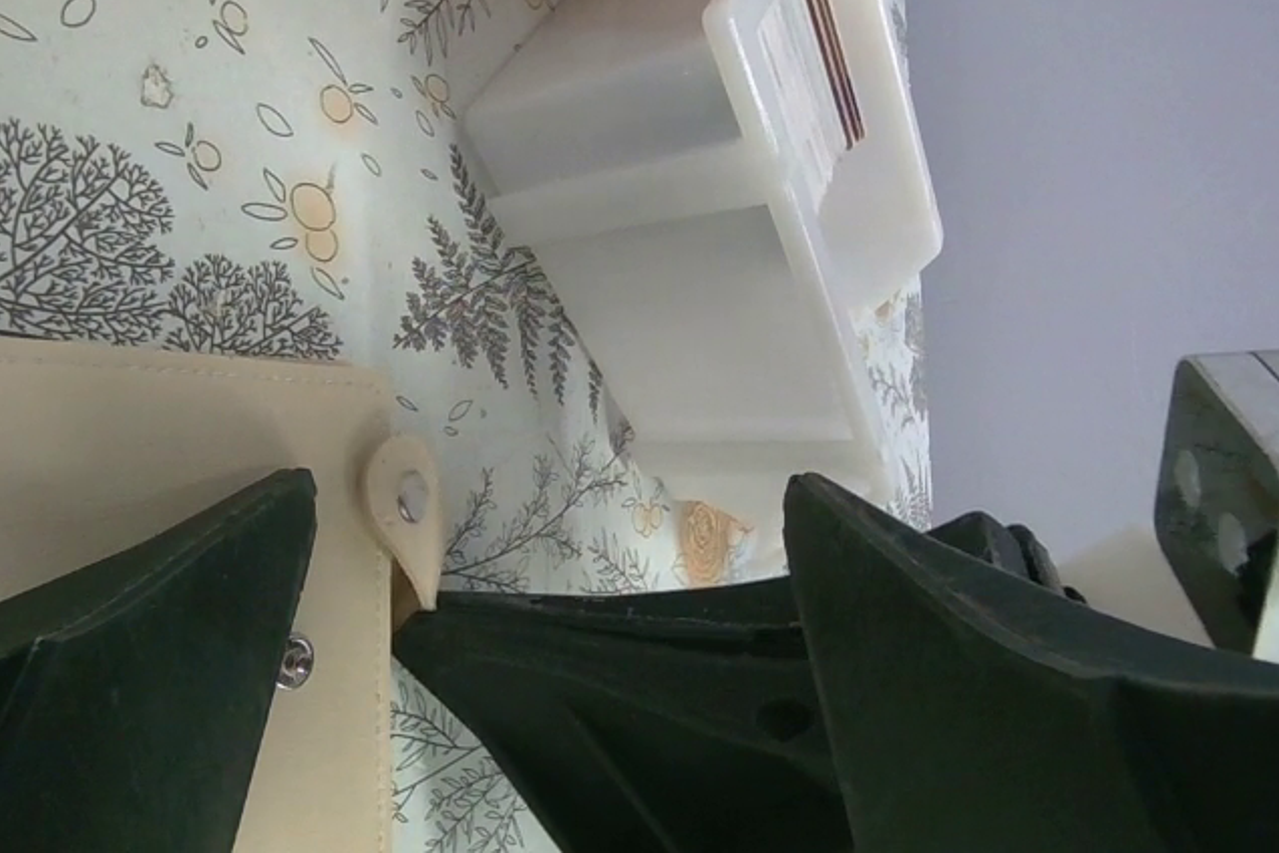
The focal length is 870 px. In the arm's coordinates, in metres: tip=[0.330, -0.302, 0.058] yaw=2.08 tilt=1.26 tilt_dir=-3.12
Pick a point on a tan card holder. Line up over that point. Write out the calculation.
Tan card holder: pixel (105, 435)
Where the gripper would land: (414, 488)
Gap right in the picture ≈ -0.057 m
Gap up in the picture ≈ 0.008 m
Picture right, in the arm's axes = (cos(yaw), sin(yaw)) = (cos(2.08), sin(2.08)) = (-0.487, 0.873)
Picture up, in the arm's axes = (-sin(yaw), cos(yaw)) = (-0.873, -0.487)
Move = gap right × picture right + gap up × picture up = -0.057 × (-0.487, 0.873) + 0.008 × (-0.873, -0.487) = (0.021, -0.054) m
New position = tip + move = (0.330, -0.302) + (0.021, -0.054) = (0.351, -0.356) m
Distance to move = √(0.021² + (-0.054)²) = 0.058 m
Lined up already (within 0.02 m)? 0.058 ≥ 0.02, so no
